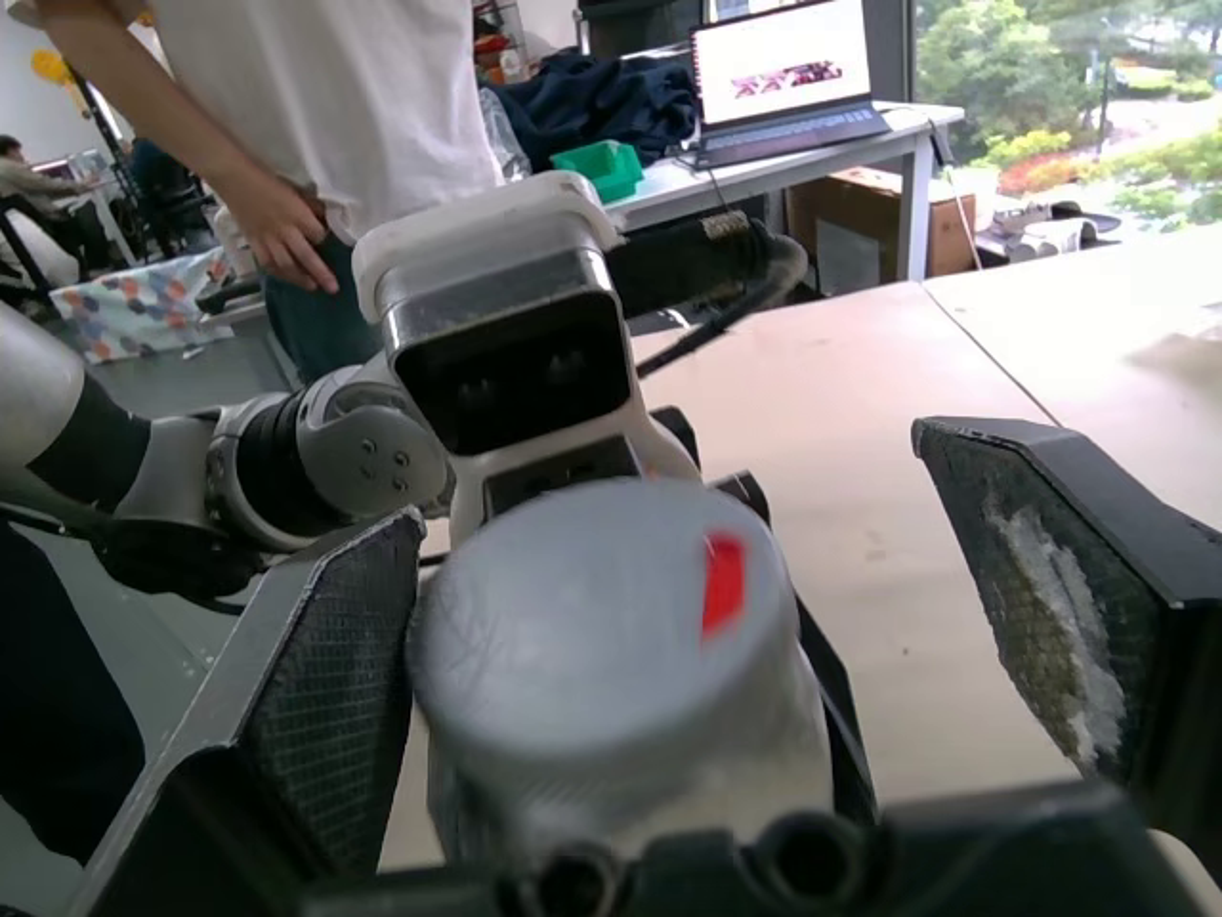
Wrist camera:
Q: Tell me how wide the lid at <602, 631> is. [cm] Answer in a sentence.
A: To fit around the lid at <602, 631>, the fingers should spread 4.5 centimetres.
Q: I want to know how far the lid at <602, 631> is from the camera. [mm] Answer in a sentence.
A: The camera is separated from the lid at <602, 631> by 85 millimetres.
